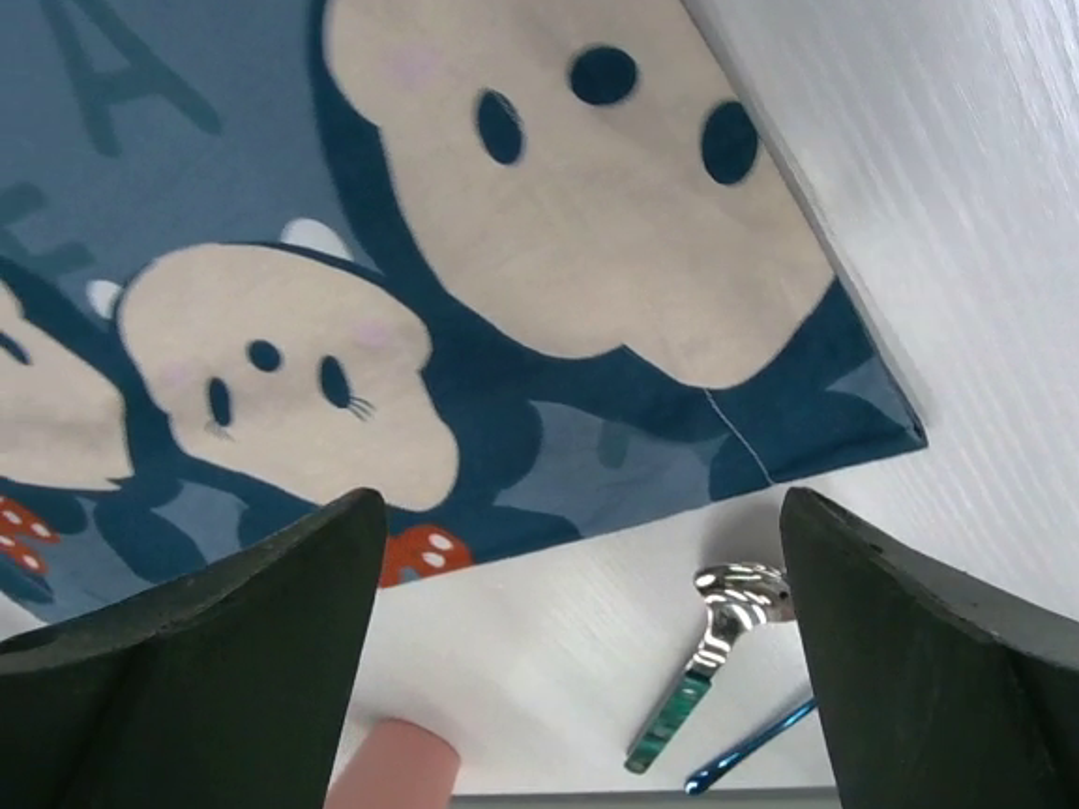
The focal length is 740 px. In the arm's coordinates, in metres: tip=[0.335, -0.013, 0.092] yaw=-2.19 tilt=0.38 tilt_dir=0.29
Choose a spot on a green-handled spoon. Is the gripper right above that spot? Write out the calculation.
Green-handled spoon: at (746, 594)
Going straight down, the gripper lands at: (663, 319)
Offset right in the picture ≈ 0.038 m
Offset up in the picture ≈ -0.105 m
Picture right, in the arm's axes = (cos(yaw), sin(yaw)) = (cos(-2.19), sin(-2.19)) = (-0.580, -0.814)
Picture up, in the arm's axes = (-sin(yaw), cos(yaw)) = (0.814, -0.580)
Move = offset right × picture right + offset up × picture up = 0.038 × (-0.580, -0.814) + (-0.105) × (0.814, -0.580) = (-0.108, 0.030) m
Target = tip + move = (0.335, -0.013) + (-0.108, 0.030) = (0.227, 0.017) m
Length of the move = √((-0.108)² + 0.030²) = 0.112 m
Lined up (within 0.02 m)? 0.112 ≥ 0.02, so no
